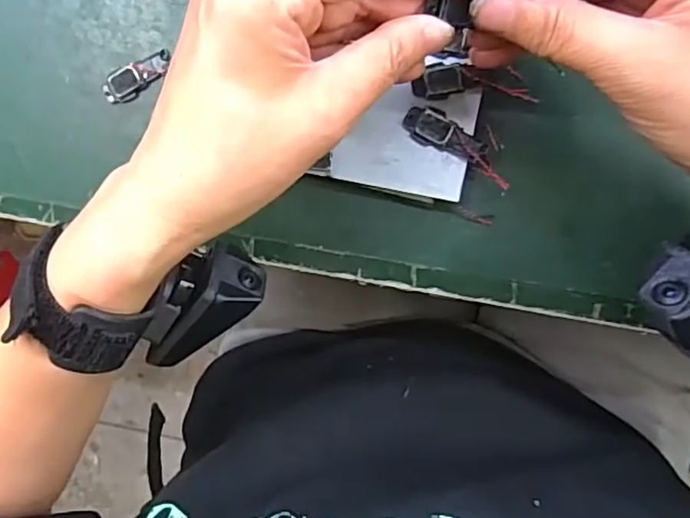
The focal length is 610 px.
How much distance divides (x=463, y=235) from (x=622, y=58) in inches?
5.05

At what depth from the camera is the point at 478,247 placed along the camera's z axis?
1.029ft

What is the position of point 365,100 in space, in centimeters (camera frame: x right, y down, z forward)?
(0.6, -5.6, 20.5)

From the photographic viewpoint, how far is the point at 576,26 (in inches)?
8.01

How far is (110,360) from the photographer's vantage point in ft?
0.780

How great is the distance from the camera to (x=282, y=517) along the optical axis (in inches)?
10.63

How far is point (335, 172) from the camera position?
296 mm

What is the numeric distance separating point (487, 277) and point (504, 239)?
2.1 cm

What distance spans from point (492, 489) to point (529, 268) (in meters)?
0.104

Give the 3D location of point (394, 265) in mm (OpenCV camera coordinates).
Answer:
(23, 1, 318)

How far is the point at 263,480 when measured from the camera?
0.977 feet

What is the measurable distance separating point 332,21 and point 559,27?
0.077m

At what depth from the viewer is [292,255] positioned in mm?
318

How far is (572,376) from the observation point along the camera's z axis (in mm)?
469

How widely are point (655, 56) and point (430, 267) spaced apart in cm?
15.0

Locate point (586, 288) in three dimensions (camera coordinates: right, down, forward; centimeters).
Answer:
(11.7, 1.2, 31.5)

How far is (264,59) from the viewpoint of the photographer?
18.3cm

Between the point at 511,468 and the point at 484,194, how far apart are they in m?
0.130
